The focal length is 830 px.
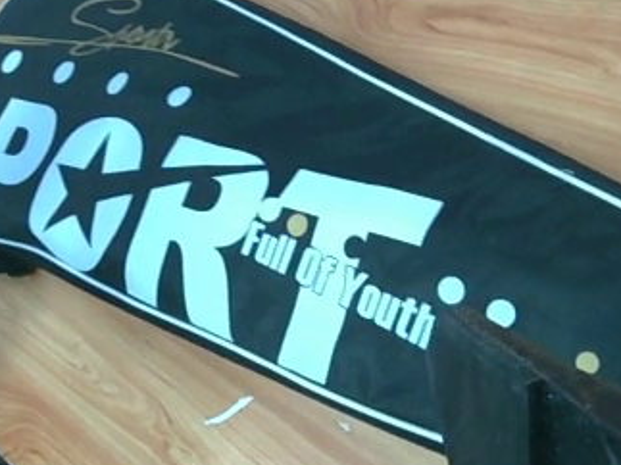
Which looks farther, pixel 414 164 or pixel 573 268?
pixel 414 164

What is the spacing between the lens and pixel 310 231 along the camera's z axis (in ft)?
1.343

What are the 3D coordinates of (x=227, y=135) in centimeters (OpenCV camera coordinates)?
(-4.8, -5.5, 46.3)

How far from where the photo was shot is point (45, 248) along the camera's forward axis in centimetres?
51.7

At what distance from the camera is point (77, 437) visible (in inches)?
19.72

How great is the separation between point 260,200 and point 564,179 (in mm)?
147

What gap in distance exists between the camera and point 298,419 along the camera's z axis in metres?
0.432

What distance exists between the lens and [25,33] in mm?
628

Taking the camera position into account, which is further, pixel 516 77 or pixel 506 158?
pixel 516 77

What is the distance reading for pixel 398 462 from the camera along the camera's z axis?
0.399m

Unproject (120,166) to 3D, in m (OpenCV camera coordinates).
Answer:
(-0.117, -0.041, 0.495)

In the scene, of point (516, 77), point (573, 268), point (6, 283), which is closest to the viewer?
point (573, 268)

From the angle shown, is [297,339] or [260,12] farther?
[260,12]

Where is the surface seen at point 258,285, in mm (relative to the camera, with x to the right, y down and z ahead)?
(-28, 27, 422)

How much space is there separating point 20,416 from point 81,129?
194mm

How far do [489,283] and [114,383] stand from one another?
0.823 feet

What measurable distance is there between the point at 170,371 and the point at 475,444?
0.377 meters

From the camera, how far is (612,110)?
407 millimetres

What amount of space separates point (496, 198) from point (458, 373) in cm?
25.5

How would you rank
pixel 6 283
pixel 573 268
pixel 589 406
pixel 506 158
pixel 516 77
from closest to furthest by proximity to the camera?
pixel 589 406, pixel 573 268, pixel 506 158, pixel 516 77, pixel 6 283

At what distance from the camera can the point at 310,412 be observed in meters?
0.430

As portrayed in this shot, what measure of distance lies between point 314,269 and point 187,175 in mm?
104

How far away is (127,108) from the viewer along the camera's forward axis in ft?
1.699
